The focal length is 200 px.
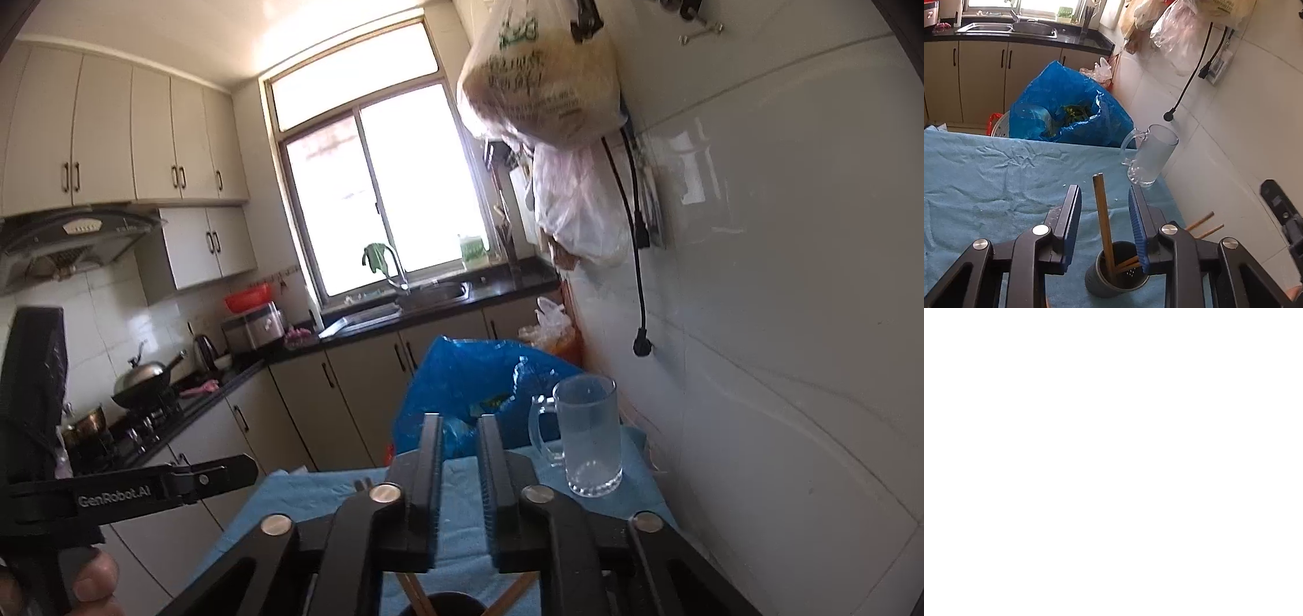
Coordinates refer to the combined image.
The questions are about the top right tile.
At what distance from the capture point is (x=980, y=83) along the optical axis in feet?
3.769

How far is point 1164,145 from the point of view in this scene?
0.450 meters

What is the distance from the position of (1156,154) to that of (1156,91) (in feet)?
1.428

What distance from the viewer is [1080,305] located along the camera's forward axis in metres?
0.271

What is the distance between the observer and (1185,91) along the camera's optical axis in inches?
25.61

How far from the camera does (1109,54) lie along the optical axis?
50.82 inches

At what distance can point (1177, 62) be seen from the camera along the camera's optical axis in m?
0.583

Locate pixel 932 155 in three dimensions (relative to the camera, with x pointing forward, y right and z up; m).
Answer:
(0.352, -0.442, -0.013)

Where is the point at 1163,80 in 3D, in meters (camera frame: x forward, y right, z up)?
(0.768, 0.205, 0.294)

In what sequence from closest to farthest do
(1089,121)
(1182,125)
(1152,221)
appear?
(1152,221) < (1089,121) < (1182,125)

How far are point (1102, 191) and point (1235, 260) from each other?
190 millimetres

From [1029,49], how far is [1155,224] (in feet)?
4.480

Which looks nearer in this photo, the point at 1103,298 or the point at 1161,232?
the point at 1161,232

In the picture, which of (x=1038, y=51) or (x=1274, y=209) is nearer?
(x=1274, y=209)

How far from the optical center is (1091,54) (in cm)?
126.2

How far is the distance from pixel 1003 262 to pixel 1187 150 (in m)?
0.652

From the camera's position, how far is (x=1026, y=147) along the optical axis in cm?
49.3
